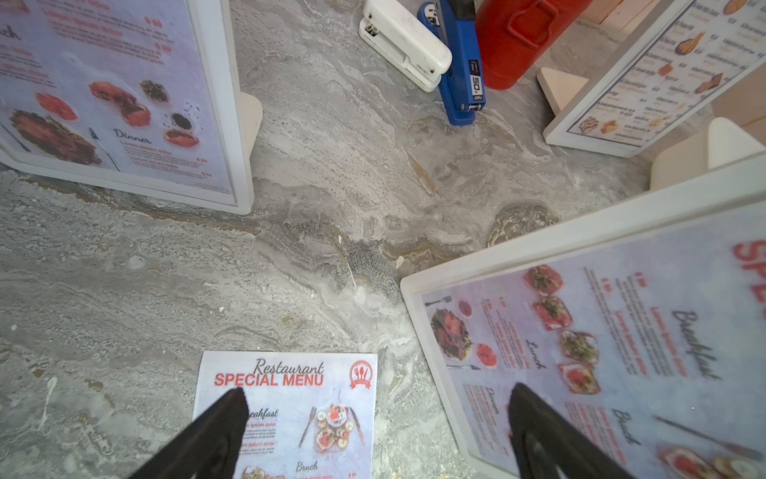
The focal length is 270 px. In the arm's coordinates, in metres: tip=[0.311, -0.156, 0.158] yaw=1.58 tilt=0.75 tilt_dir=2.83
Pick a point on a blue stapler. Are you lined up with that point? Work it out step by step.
Blue stapler: pixel (448, 17)
Spot straight below the gripper: (329, 349)
Gap right in the image: about 0.108 m
Gap up in the image: about 0.311 m
Image right, in the arm's axes = (cos(yaw), sin(yaw)) = (cos(1.58), sin(1.58)) = (-0.009, 1.000)
Image up, in the arm's axes = (-sin(yaw), cos(yaw)) = (-1.000, -0.009)
Move = gap right * image right + gap up * image up = 0.108 * (-0.009, 1.000) + 0.311 * (-1.000, -0.009) = (-0.312, 0.105) m
New position = tip + move = (0.311, -0.156) + (-0.312, 0.105) = (-0.001, -0.051) m
Length of the move = sqrt((-0.312)^2 + 0.105^2) = 0.329 m
Lined up (within 0.02 m)? 0.329 >= 0.02, so no
